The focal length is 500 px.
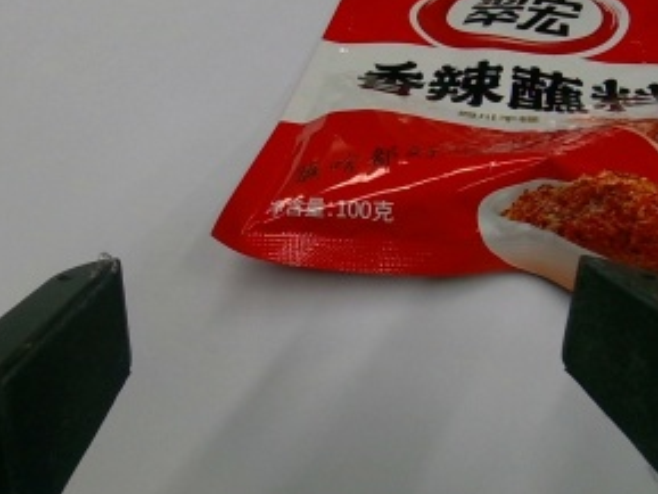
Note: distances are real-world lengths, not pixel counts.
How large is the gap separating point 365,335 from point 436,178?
0.158ft

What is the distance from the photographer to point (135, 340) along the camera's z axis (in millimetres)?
146

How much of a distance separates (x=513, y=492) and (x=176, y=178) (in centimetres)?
14.5

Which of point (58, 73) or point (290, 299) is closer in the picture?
point (290, 299)

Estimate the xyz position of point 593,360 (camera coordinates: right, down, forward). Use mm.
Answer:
(45, 20, 88)

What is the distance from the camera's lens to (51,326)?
0.068 meters

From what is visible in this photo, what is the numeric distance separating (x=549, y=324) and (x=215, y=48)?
0.180 meters

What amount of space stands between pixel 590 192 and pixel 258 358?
9.9 cm

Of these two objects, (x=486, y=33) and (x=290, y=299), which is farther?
(x=486, y=33)

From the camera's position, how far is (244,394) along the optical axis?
135 mm

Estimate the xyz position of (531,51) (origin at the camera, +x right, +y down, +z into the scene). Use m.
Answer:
(0.078, -0.076, 0.198)

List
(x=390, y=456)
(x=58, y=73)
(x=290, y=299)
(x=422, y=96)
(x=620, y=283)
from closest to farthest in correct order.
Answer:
(x=620, y=283), (x=390, y=456), (x=290, y=299), (x=422, y=96), (x=58, y=73)

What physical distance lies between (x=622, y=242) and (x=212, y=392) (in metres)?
0.114

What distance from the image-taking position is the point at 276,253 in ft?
0.462

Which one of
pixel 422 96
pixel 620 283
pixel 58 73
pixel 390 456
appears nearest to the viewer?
pixel 620 283

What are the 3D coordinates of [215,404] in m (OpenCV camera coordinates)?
(-0.032, 0.043, 0.134)

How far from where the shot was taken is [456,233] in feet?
0.459

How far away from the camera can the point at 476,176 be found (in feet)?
0.446

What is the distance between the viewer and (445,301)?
14.7 centimetres

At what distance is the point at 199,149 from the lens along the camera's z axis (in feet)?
0.621

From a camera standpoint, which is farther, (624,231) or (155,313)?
(155,313)

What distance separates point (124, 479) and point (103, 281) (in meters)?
0.071

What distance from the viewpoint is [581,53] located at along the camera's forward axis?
19.7cm
